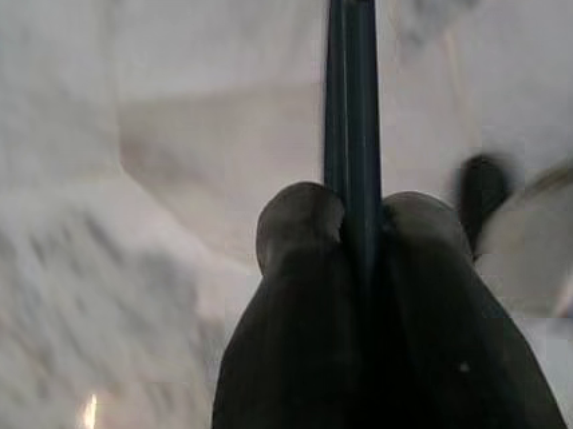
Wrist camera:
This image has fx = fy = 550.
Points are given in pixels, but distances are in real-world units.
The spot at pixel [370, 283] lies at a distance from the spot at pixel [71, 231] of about 0.695 metres.
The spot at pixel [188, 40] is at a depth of 0.659 metres.
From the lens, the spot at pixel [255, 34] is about 0.640 metres away.
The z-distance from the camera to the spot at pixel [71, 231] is 0.710 metres.
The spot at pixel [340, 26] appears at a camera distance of 0.097 metres.
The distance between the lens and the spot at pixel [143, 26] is 0.671 metres.
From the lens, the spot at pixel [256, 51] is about 0.643 metres away.
